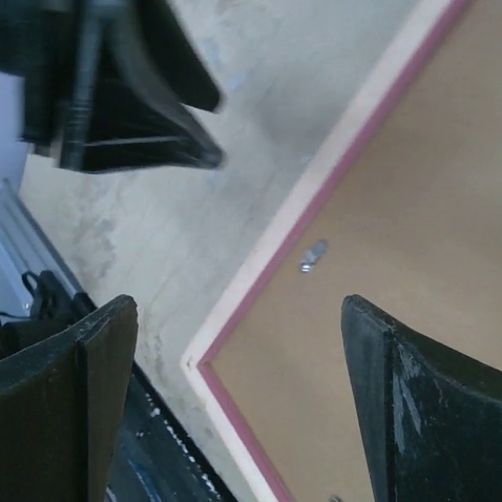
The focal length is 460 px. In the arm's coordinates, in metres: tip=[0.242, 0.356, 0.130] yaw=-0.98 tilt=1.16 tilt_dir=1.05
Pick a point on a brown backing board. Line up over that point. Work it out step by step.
Brown backing board: at (496, 223)
Spot straight below the gripper: (403, 299)
Offset right in the image ~ 0.045 m
Offset up in the image ~ 0.035 m
Image right, in the arm's axes = (cos(yaw), sin(yaw)) = (cos(-0.98), sin(-0.98)) = (0.557, -0.830)
Image up, in the arm's axes = (-sin(yaw), cos(yaw)) = (0.830, 0.557)
Move = offset right * image right + offset up * image up = 0.045 * (0.557, -0.830) + 0.035 * (0.830, 0.557) = (0.054, -0.018) m
Target = tip + move = (0.242, 0.356) + (0.054, -0.018) = (0.296, 0.338) m
Length of the move = sqrt(0.054**2 + (-0.018)**2) = 0.057 m
Already lined up (within 0.02 m)? 0.057 >= 0.02, so no
